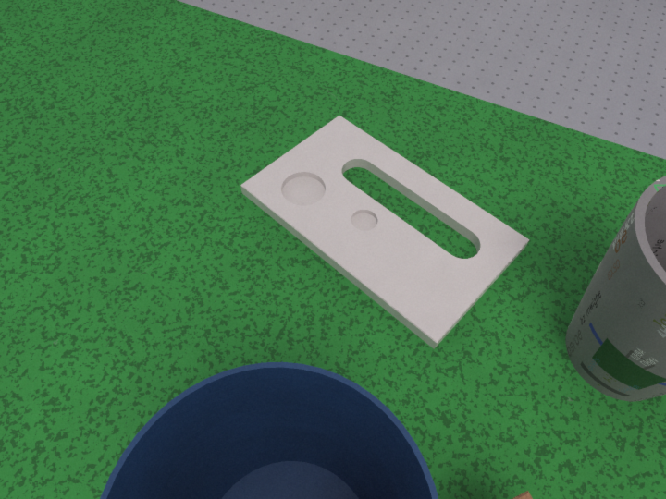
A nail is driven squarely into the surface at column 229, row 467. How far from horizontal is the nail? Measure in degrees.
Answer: 4
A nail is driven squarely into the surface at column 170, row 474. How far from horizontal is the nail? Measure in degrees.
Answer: 4
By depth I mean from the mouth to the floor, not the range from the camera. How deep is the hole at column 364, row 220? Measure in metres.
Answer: 0.004
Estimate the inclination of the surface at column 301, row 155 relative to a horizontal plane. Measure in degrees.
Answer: 0
